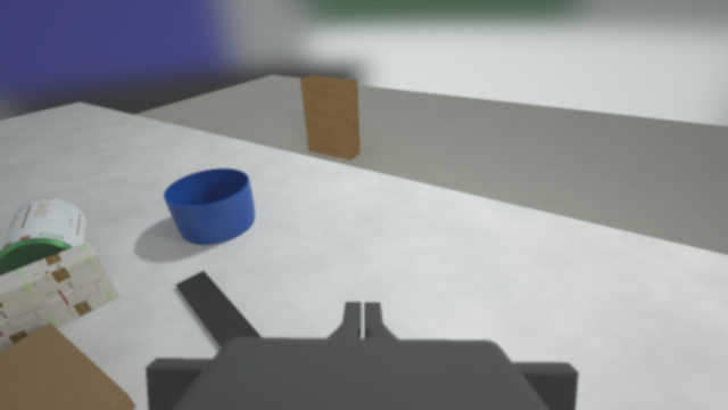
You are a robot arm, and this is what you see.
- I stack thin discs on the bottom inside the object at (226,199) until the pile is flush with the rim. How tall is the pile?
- 6.0 cm.
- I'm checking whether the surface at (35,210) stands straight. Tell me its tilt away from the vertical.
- 85 degrees.
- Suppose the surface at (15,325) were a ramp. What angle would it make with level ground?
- 90 degrees.
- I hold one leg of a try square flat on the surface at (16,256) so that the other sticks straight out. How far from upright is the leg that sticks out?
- 90 degrees.
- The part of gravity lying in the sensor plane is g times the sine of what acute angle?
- 58 degrees.
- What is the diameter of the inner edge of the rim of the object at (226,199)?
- 10.7 cm.
